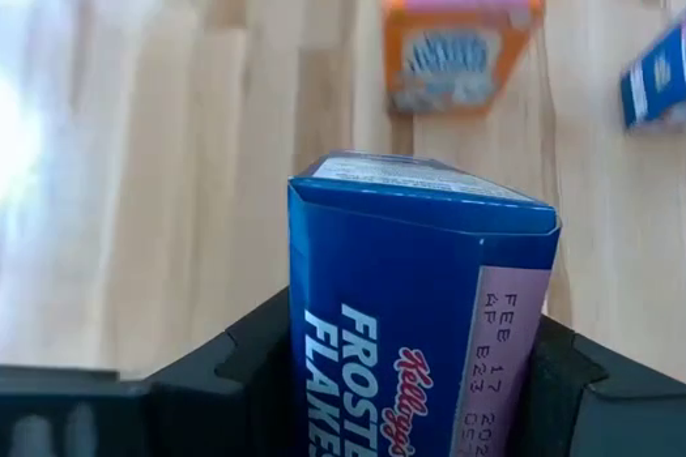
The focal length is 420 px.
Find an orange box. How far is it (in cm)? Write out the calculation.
Position in the image: (459, 28)
Opposite edges: (384, 50), (522, 50)
Apparent size = 522 - 384 = 138 px
Real size ≈ 7.0 cm
Depth = focal length * real size / apparent size = 420 * 7.0 / 138 = 21.3 cm
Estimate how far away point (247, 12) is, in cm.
33.6
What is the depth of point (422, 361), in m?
0.066
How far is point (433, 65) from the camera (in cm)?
23.7
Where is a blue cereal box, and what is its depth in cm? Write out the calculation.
Position in the image: (424, 246)
Opposite edges: (290, 304), (541, 304)
Apparent size = 541 - 290 = 251 px
Real size ≈ 4.0 cm
Depth = focal length * real size / apparent size = 420 * 4.0 / 251 = 6.7 cm
